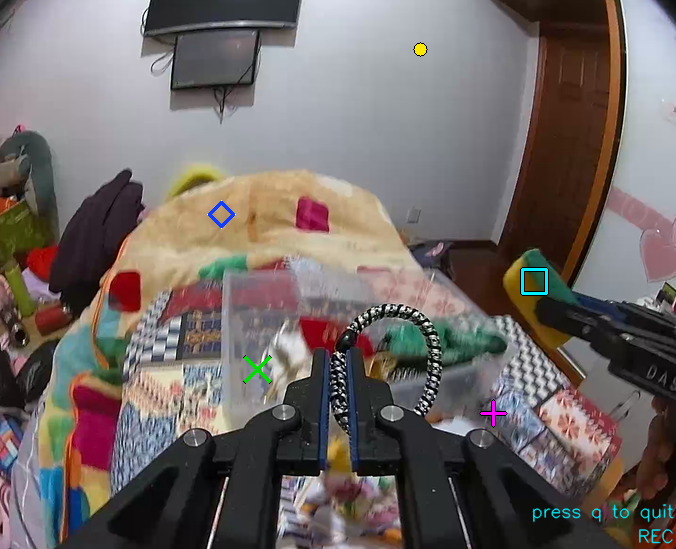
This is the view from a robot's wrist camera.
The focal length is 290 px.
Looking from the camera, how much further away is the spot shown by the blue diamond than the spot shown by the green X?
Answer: ~35.6 cm
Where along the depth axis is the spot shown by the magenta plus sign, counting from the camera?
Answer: ~24.7 cm
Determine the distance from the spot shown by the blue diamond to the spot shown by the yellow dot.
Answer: ~148.8 cm
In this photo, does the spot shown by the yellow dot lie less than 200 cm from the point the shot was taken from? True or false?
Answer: true
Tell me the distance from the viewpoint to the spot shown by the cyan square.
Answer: ~14.8 cm
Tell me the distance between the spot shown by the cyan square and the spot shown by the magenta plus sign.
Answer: ~17.8 cm
